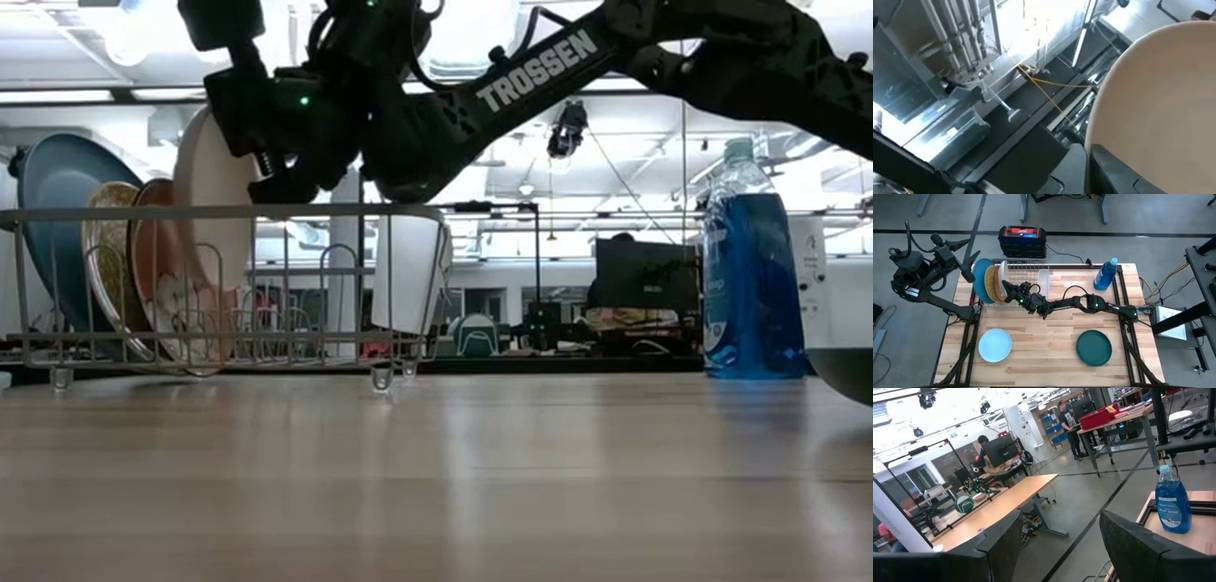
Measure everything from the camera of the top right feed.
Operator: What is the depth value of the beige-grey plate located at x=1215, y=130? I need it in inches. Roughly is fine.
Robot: About 6 inches.
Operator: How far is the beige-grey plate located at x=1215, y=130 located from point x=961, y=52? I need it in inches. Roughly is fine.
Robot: I'd say 135 inches.
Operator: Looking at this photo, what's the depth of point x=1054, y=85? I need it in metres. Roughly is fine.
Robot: Close to 4.69 metres.
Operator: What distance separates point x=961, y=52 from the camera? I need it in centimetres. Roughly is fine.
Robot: Maybe 332 centimetres.
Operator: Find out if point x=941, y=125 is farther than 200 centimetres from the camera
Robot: yes
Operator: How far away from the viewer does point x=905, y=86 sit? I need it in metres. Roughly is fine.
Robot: That's 2.60 metres.
